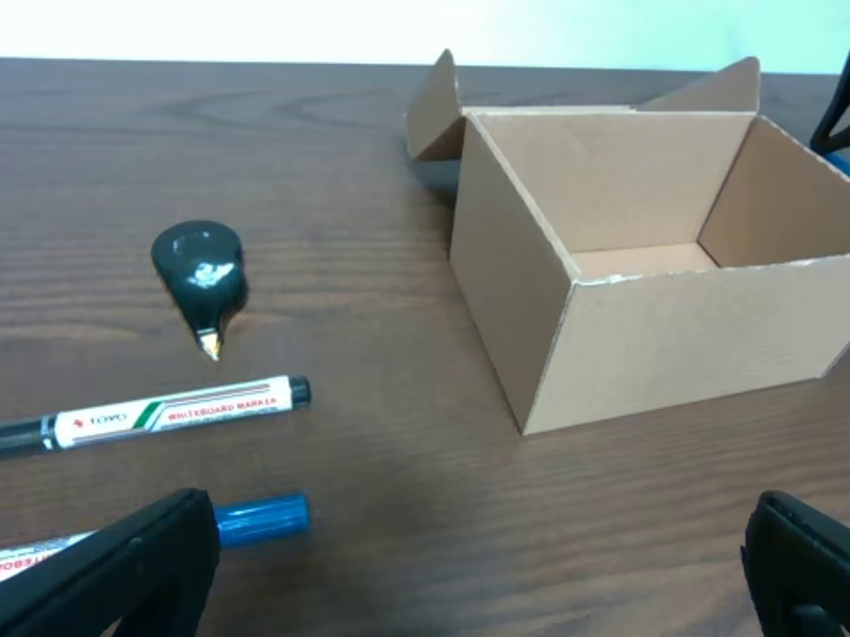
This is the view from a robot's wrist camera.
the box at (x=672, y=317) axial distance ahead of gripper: 14.8 centimetres
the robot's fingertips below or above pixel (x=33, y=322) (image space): below
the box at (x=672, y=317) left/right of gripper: right
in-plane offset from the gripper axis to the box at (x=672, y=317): right 8.3 centimetres and down 3.4 centimetres
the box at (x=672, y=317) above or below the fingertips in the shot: above
